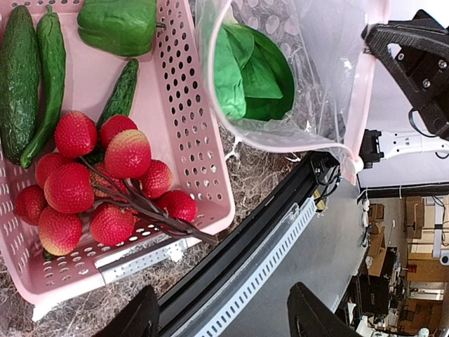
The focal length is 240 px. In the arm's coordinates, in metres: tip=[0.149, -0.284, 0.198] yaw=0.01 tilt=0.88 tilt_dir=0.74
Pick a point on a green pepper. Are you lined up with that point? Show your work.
Green pepper: pixel (119, 27)
Where the gripper would land, going straight down: (127, 249)
Offset right in the image ≈ -0.020 m
Offset up in the image ≈ 0.207 m
Image right, in the arm's axes = (cos(yaw), sin(yaw)) = (cos(0.01), sin(0.01)) = (1.000, 0.010)
Image up, in the arm's axes = (-sin(yaw), cos(yaw)) = (-0.010, 1.000)
Move = offset right × image right + offset up × image up = -0.020 × (1.000, 0.010) + 0.207 × (-0.010, 1.000) = (-0.022, 0.207) m
Goal = tip + move = (0.149, -0.284) + (-0.022, 0.207) = (0.127, -0.077) m
Length of the move = √((-0.022)² + 0.207²) = 0.208 m
Lined up (within 0.02 m)? 0.208 ≥ 0.02, so no
